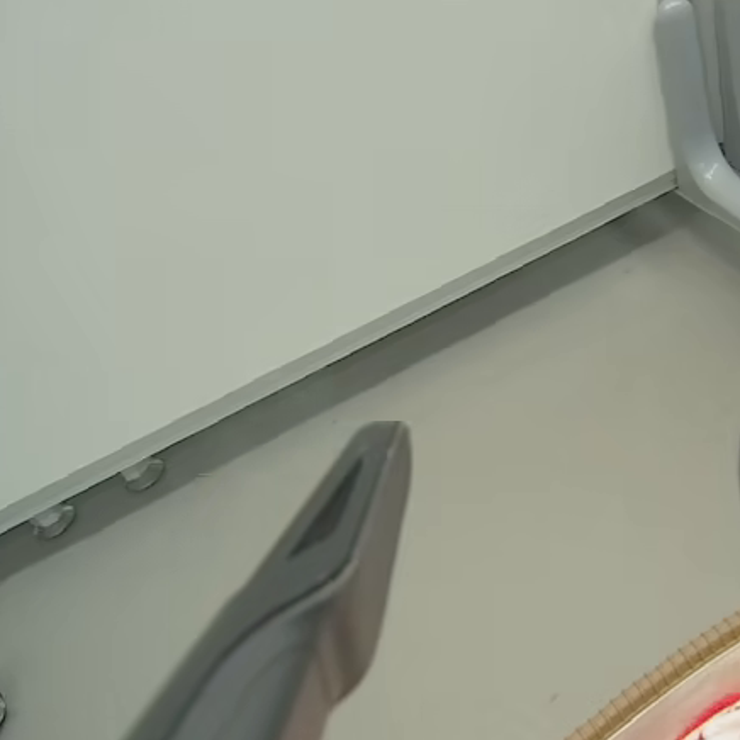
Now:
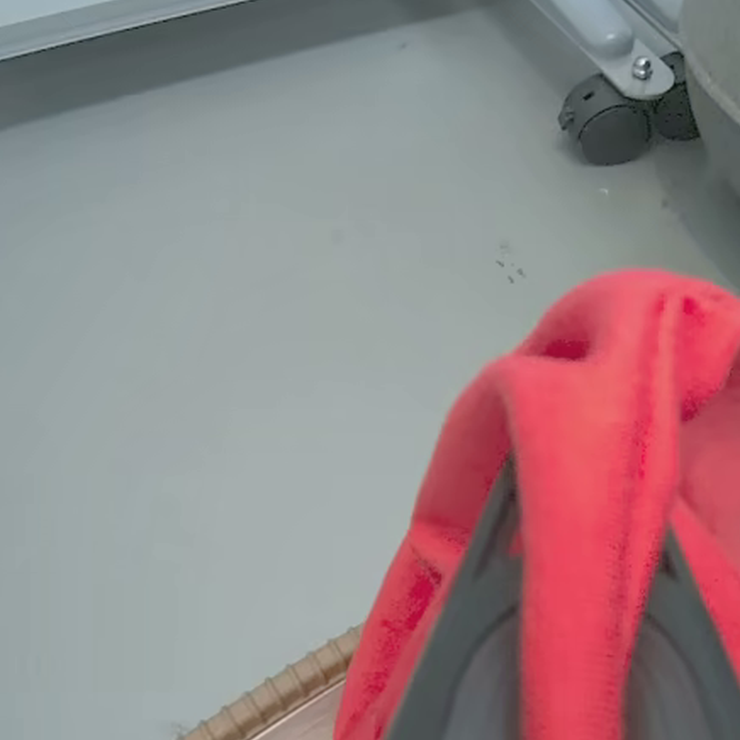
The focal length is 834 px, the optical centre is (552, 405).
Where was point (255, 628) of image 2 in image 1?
[587, 708]
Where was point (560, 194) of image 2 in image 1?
out of view
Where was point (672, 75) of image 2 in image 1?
out of view
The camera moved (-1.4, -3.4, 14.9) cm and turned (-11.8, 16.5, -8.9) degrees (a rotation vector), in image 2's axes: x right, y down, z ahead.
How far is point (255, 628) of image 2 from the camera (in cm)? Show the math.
In image 1: (587, 708)
Lens distortion: small
Without the rotation = (587, 708) rotated by (11.8, -16.5, 8.9) degrees = (313, 515)
Parallax in y = 515 - 628 = -113 px
Pixels from centre = 515 - 405 = 110 px
Depth = (focal length * move down - pixels from centre * move ahead) / parallax = (834 * (-3.4) - 110 * 14.9) / (-113) = (-2835.6 - 1639) / (-113) = -4474.6 / (-113) = 39.6 cm
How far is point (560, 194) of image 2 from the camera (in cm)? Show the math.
In image 1: out of view, so can't triangulate
Depth by eye ~ 57.2 cm
